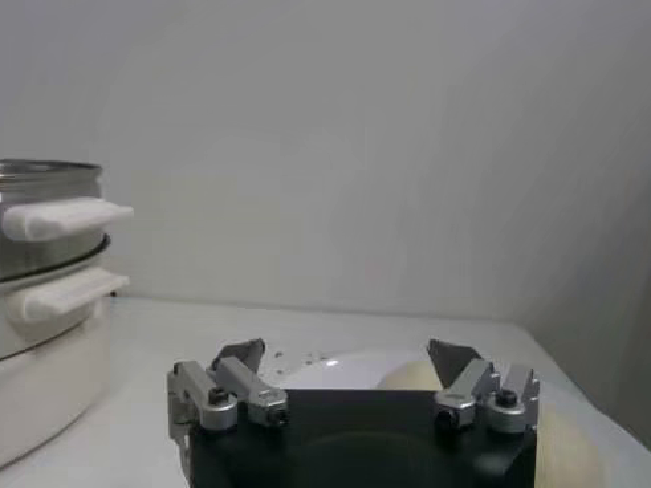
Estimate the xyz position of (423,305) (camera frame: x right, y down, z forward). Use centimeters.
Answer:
(14.5, 9.1, 64.1)

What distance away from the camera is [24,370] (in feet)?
1.045

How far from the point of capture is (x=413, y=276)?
24.82 inches

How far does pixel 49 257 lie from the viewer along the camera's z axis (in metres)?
0.324

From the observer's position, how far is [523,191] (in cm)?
58.1

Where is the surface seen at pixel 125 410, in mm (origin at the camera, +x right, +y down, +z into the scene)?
(-189, 156, 406)

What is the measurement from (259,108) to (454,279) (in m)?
0.369

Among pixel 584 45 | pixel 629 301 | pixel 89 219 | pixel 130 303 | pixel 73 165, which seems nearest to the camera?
pixel 89 219

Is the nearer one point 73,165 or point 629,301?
point 73,165

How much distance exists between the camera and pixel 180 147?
2.123 ft

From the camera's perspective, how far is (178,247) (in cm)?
66.7

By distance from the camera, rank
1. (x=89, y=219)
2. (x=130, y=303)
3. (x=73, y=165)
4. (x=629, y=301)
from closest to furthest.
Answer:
(x=89, y=219), (x=73, y=165), (x=629, y=301), (x=130, y=303)

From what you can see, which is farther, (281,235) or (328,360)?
(281,235)

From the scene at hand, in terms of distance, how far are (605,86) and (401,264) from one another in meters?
0.346

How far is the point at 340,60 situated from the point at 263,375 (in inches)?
16.13

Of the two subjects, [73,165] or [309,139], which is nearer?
[73,165]

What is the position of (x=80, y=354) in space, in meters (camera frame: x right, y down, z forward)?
(-0.212, 0.096, 0.373)

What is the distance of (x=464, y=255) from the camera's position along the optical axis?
2.012ft

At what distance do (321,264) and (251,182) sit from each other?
0.517 ft

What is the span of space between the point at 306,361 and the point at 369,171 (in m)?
0.268

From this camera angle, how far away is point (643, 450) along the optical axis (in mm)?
346

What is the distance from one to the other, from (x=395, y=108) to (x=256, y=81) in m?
0.198

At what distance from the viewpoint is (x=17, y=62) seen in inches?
25.68
